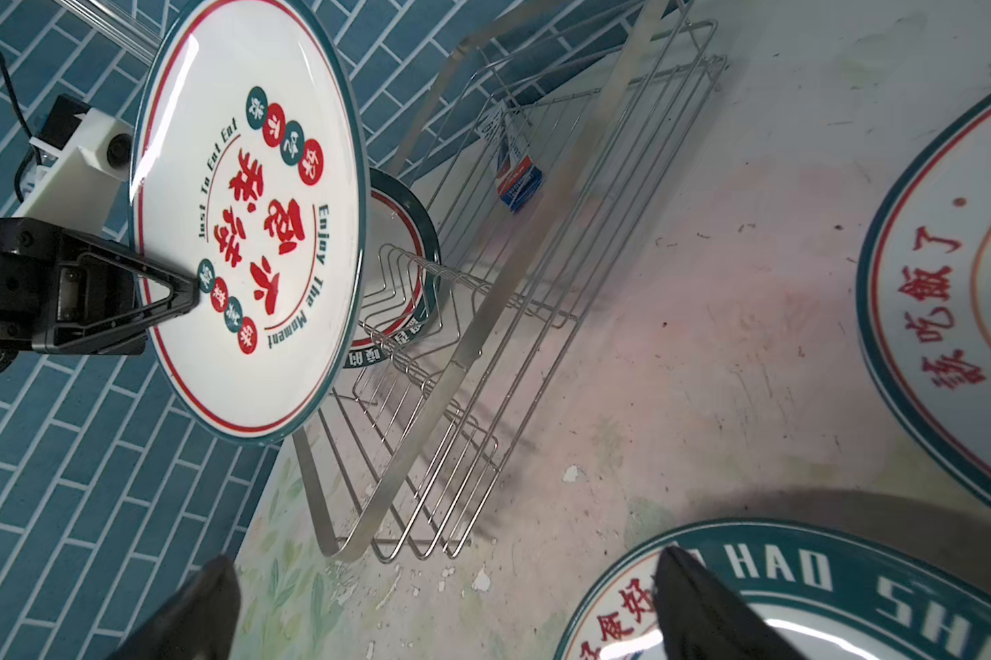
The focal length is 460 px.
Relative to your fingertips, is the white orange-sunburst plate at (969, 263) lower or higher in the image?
higher
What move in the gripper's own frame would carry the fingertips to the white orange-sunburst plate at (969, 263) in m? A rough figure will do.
right by 0.20; up by 0.03; forward by 0.09
